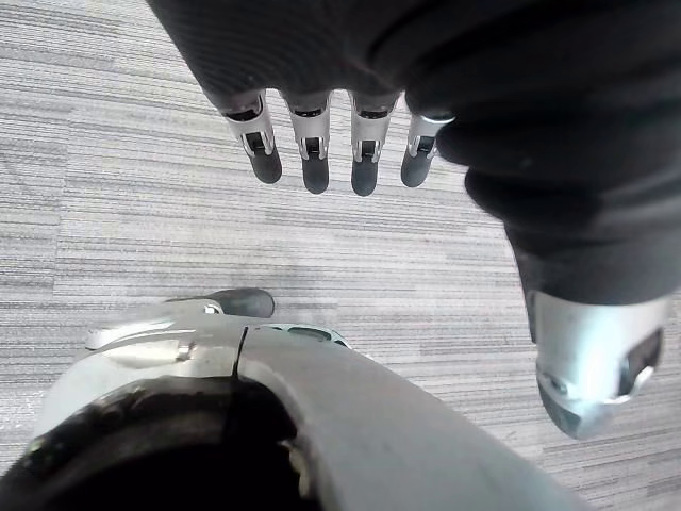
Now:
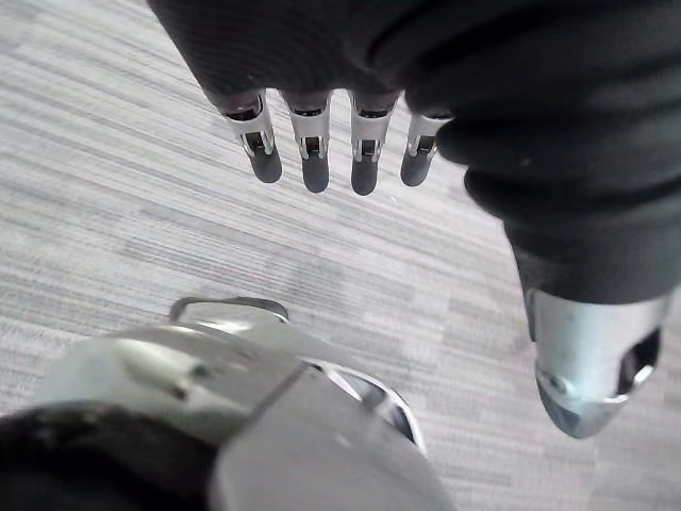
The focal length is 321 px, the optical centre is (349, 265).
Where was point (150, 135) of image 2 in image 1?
hidden
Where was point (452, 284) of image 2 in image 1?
hidden
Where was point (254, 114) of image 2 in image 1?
on the gripper
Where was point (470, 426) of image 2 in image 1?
hidden
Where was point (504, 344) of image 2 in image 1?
hidden
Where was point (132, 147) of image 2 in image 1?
hidden
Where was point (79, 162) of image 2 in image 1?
[211, 159]
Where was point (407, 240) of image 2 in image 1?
hidden
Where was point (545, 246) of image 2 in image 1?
on the gripper
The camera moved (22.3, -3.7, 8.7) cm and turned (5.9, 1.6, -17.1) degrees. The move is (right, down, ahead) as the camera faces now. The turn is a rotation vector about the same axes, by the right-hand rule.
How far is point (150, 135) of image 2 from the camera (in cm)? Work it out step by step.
Same point in image 1: hidden, so can't triangulate
Estimated depth ≈ 54.3 cm
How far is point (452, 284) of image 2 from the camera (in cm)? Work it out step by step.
Same point in image 1: hidden, so can't triangulate
Estimated depth ≈ 69.1 cm
